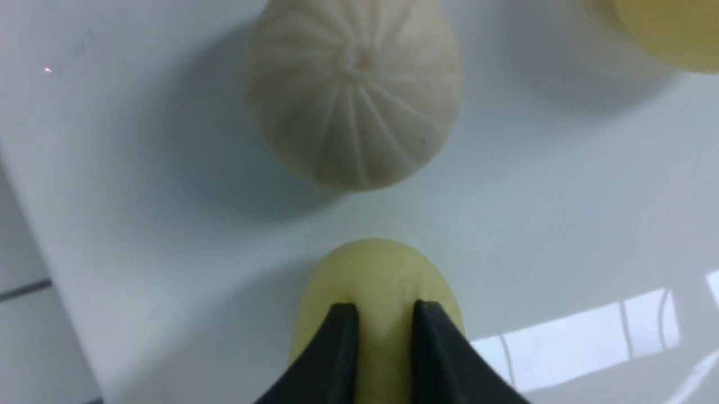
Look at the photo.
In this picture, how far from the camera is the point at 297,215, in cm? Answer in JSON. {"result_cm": 15.0}
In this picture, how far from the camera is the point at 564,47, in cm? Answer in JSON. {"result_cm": 14.9}
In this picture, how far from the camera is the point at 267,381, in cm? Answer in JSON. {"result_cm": 15.8}
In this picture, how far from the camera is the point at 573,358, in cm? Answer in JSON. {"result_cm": 16.9}
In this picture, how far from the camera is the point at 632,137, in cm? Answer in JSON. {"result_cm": 15.7}
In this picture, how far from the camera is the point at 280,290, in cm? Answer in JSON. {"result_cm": 15.4}
